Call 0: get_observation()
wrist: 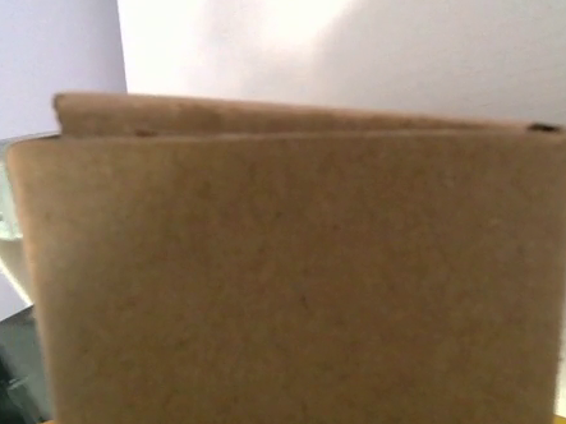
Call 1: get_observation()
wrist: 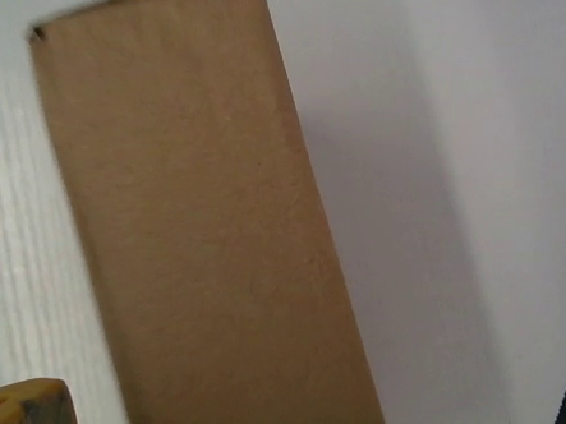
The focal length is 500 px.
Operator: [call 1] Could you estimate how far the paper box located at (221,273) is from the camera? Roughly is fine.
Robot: 9 centimeters
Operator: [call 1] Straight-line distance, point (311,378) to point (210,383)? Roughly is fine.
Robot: 2 centimeters
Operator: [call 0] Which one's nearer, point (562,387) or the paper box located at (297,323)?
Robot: the paper box located at (297,323)
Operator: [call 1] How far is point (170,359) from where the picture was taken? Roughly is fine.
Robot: 9 centimeters
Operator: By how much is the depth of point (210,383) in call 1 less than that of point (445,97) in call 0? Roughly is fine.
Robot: 7 centimeters
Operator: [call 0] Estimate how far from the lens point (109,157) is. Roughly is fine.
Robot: 5 centimeters
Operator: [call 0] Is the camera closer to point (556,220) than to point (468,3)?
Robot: yes
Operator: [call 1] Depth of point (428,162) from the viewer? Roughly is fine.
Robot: 20 centimeters
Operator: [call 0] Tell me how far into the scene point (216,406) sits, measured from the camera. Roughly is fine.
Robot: 5 centimeters
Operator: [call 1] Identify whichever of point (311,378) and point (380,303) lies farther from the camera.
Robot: point (380,303)
